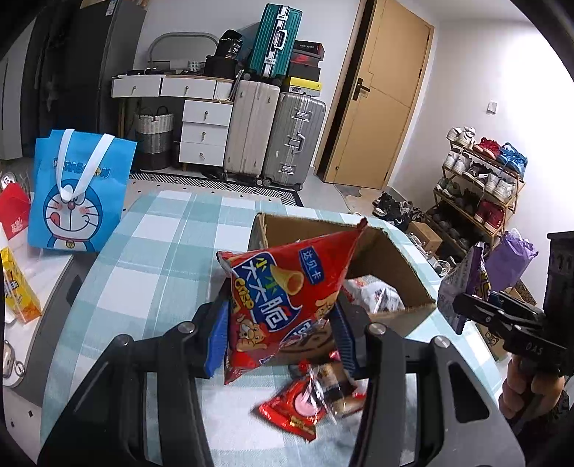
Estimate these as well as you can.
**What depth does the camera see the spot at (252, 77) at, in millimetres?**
About 1687 mm

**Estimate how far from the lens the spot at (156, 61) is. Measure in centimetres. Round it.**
About 154 cm

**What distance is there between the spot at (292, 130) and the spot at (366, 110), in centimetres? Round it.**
About 109 cm

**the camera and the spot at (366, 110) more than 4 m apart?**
No

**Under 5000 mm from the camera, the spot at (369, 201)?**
Yes

